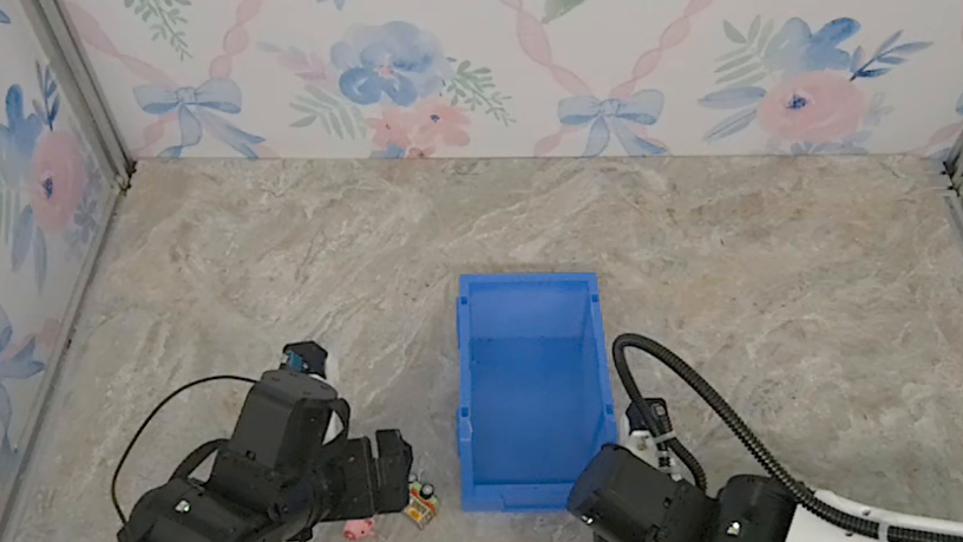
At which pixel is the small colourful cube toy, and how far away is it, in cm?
(423, 507), 89.4 cm
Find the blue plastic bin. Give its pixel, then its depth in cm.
(532, 351), 103.1 cm
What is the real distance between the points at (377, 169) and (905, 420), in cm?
73.1
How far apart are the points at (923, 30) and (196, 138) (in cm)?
96.6
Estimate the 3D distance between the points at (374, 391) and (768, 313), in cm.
48.2
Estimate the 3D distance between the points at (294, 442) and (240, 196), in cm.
64.4
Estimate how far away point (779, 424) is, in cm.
97.8
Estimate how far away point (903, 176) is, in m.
1.21
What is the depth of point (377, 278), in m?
1.10
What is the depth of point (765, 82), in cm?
115.5
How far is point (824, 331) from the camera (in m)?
1.06
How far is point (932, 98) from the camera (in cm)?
117.2
